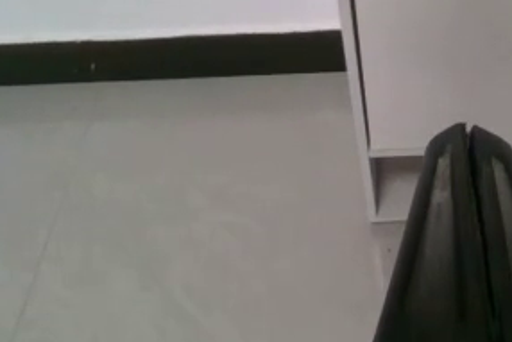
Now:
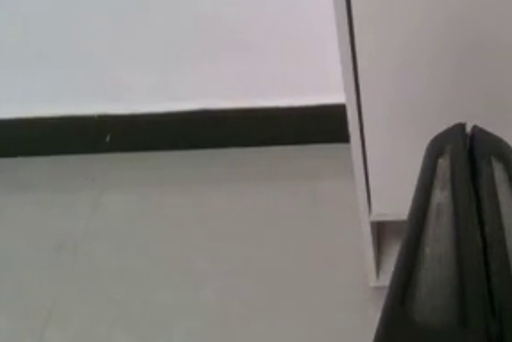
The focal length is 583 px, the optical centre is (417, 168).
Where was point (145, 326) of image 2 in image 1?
[142, 262]
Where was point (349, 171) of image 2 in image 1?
[347, 103]
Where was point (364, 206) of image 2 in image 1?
[362, 140]
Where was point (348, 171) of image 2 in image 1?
[345, 103]
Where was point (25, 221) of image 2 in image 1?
[12, 154]
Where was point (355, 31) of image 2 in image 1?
out of view
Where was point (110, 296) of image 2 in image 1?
[103, 232]
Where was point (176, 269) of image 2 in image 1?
[170, 204]
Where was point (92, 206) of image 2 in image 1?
[80, 139]
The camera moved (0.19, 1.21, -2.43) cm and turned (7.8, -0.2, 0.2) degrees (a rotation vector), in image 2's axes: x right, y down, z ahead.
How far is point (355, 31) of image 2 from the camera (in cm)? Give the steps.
Match in image 1: out of view, so can't triangulate
Depth ≈ 37.5 cm
